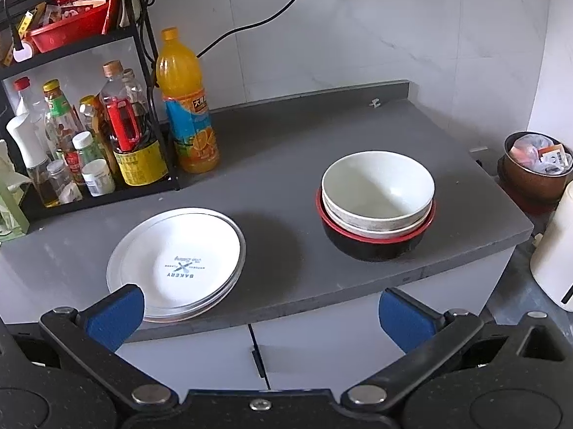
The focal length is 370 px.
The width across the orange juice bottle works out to 7.4 cm.
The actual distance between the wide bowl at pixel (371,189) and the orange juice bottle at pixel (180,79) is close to 37.0 cm.
